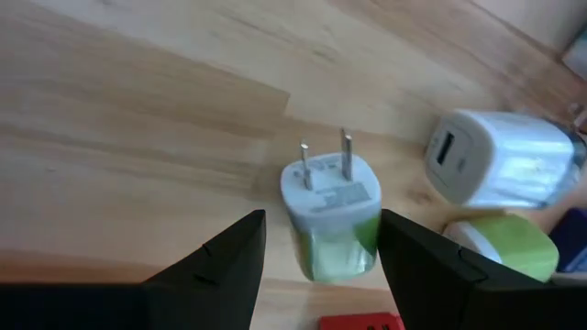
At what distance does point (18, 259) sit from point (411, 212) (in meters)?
0.16

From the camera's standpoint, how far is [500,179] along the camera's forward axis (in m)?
0.09

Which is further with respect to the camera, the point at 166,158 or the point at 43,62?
the point at 166,158

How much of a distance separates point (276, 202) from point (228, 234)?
0.114 feet

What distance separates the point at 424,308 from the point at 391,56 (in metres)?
0.07

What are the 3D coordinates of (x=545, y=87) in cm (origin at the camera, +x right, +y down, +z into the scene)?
(8.8, -2.8, 10.4)

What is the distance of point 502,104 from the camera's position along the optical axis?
0.344ft

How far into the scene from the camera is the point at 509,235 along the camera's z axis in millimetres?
125

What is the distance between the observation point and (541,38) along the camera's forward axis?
9.3cm

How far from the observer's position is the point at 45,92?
81mm

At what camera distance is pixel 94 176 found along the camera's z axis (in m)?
0.10

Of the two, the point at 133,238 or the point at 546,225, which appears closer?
the point at 133,238

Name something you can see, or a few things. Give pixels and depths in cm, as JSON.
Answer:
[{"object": "white USB charger", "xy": [500, 170], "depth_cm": 8.5}]

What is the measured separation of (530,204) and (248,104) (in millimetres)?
96

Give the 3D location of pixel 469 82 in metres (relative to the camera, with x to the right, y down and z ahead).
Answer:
(0.057, -0.029, 0.098)

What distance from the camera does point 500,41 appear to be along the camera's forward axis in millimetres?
92

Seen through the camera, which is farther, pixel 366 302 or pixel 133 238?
pixel 366 302

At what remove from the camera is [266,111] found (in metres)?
0.09
